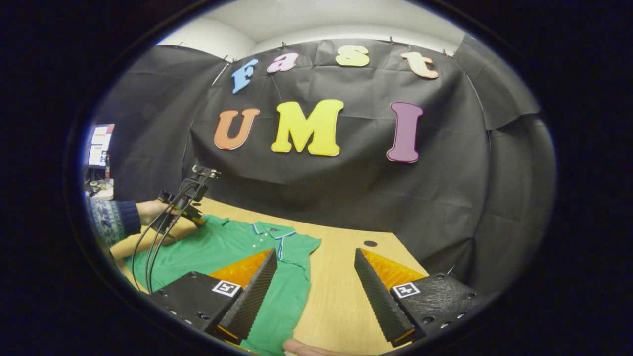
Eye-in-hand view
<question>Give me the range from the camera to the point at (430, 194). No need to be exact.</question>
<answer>Estimated at 55 cm.</answer>
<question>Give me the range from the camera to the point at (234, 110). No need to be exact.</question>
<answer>Estimated at 80 cm.</answer>
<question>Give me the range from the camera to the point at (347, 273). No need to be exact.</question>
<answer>Estimated at 35 cm.</answer>
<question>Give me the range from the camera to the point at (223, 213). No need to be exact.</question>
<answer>Estimated at 64 cm.</answer>
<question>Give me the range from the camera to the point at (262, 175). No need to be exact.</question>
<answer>Estimated at 77 cm.</answer>
